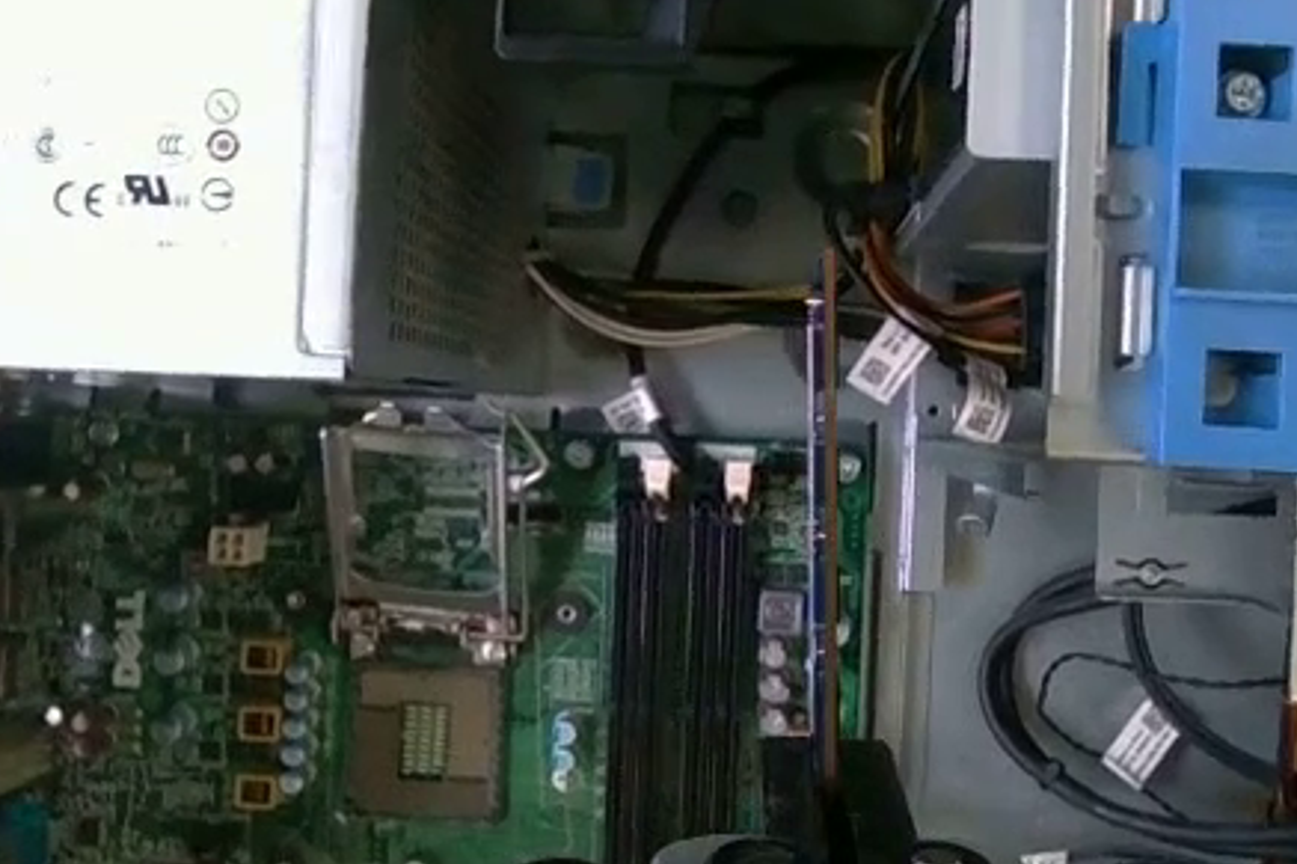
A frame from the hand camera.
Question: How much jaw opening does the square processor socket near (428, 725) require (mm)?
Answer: 42

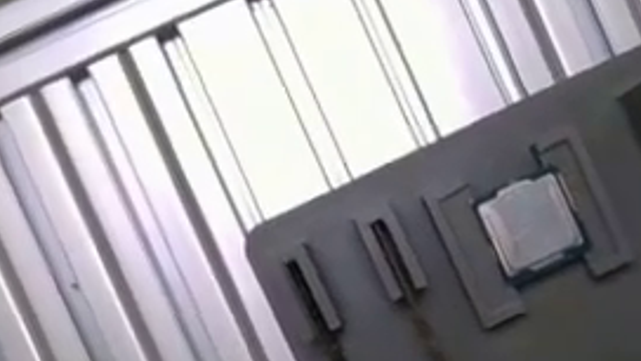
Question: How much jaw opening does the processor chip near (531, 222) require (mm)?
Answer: 33

